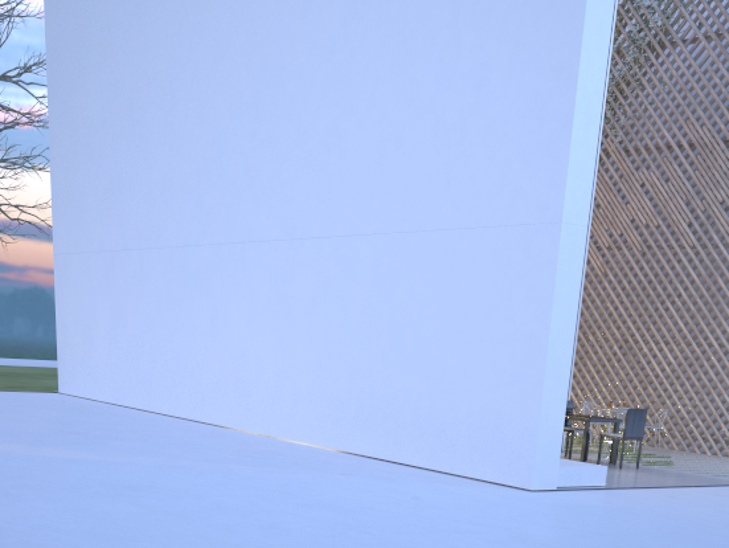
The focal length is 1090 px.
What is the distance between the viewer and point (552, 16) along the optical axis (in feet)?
21.6

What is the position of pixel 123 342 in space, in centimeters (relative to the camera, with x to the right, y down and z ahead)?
(-229, 61, 1108)

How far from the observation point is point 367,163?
7.89 metres

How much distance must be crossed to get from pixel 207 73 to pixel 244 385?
2338 mm

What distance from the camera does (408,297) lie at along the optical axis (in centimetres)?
740

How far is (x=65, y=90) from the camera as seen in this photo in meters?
12.3

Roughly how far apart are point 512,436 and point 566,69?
1810 mm

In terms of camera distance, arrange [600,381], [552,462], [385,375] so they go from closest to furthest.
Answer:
1. [552,462]
2. [385,375]
3. [600,381]

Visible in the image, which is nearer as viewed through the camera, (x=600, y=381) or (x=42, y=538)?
(x=42, y=538)

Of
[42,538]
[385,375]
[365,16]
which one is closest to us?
[42,538]

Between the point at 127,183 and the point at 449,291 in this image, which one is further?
the point at 127,183

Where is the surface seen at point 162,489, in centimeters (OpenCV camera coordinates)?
(-100, 97, 543)

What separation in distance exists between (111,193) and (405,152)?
15.0ft

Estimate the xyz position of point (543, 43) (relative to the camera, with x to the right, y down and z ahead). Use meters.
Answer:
(0.93, -1.09, 6.62)

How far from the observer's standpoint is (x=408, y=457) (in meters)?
7.25

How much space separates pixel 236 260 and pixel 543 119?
3.41 meters

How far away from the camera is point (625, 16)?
1116 centimetres

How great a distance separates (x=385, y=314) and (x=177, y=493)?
2.59m

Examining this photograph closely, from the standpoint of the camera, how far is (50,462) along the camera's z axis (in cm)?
622

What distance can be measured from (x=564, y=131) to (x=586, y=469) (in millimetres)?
1764

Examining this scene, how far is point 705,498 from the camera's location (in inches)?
256

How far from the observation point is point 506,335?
660cm

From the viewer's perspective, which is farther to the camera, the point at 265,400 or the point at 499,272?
the point at 265,400
